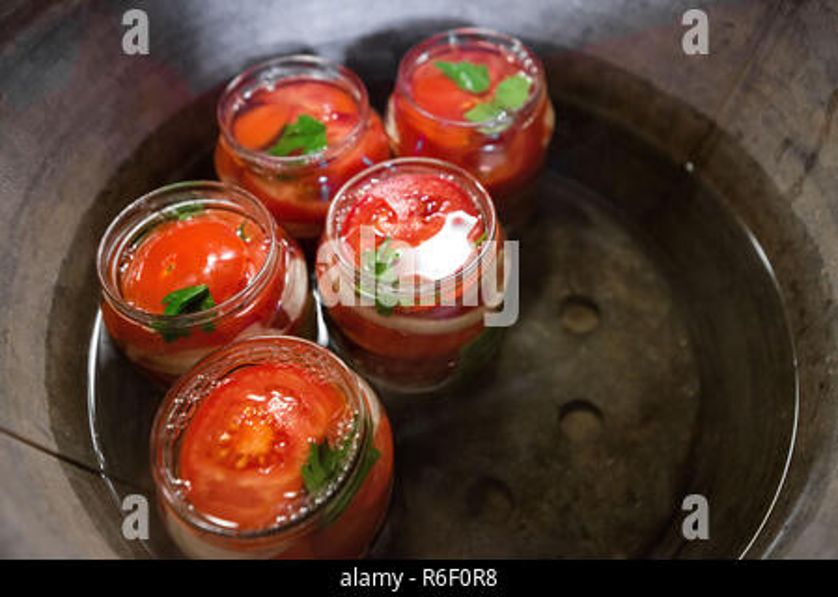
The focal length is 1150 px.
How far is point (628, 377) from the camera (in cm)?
52.4
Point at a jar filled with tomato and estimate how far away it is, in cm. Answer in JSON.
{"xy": [273, 454], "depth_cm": 41.7}
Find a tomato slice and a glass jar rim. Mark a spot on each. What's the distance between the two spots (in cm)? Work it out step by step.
Tomato slice: pixel (256, 443), depth ≈ 41.8 cm
Glass jar rim: pixel (224, 368), depth ≈ 44.1 cm
Difference in the image plane ≈ 3.0 cm
Depth difference = 44.1 - 41.8 = 2.3 cm
Total distance = √(difference in the image plane² + depth difference²) = √(3.0² + 2.3²) = 3.8 cm
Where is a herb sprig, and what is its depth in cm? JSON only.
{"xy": [331, 469], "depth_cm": 41.6}
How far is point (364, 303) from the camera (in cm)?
45.6
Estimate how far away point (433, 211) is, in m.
0.46
